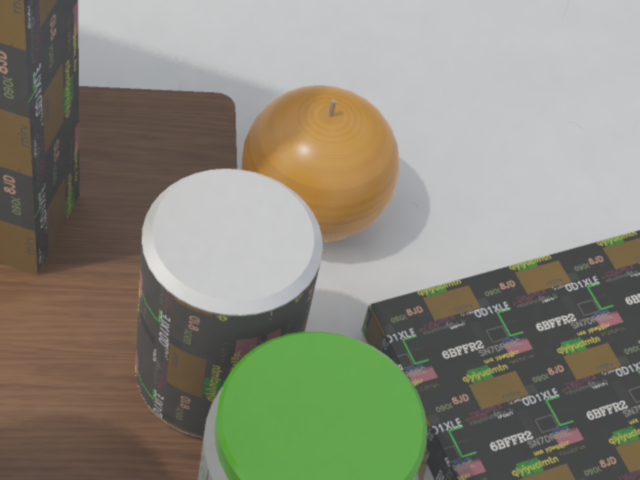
- lens-to-point column 470, row 227 distance (cm): 72.9
- the can seen at column 218, row 285 distance from lens (cm): 55.3
- d(the can seen at column 218, row 285, point column 233, row 185) (cm): 5.1
- point column 321, row 311 / point column 622, row 346 distance (cm): 14.6
